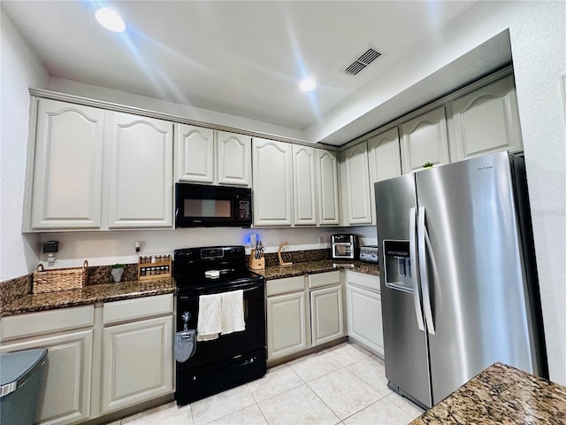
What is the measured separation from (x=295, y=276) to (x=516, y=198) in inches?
69.1

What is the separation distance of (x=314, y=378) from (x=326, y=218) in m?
1.71

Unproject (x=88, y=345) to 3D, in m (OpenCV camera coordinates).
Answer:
(-1.31, 0.90, 1.61)

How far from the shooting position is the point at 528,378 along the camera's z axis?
665 mm

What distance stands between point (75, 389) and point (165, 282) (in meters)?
0.83

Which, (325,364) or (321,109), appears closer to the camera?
(325,364)

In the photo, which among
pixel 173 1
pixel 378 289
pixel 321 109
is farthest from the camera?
pixel 321 109

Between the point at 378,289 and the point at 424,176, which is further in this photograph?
the point at 378,289

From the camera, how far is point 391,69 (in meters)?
2.05

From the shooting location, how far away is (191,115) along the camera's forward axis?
2658 millimetres

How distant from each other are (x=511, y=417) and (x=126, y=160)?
2529mm

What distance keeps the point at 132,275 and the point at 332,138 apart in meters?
2.61

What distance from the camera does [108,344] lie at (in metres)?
1.66

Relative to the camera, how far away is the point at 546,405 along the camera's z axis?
555mm

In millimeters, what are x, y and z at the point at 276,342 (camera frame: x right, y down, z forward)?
(-63, 1230, 2266)

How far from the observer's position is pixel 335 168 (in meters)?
3.22

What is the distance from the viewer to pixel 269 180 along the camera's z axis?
2701mm

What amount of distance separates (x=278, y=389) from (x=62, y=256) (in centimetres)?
212

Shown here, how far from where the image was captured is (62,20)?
1.56 meters

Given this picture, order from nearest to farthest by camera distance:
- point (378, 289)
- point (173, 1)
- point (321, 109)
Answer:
point (173, 1)
point (378, 289)
point (321, 109)

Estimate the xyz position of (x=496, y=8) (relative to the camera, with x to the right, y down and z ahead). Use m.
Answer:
(1.27, -1.21, 1.42)

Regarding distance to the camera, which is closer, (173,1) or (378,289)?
(173,1)

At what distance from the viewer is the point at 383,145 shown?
261 centimetres
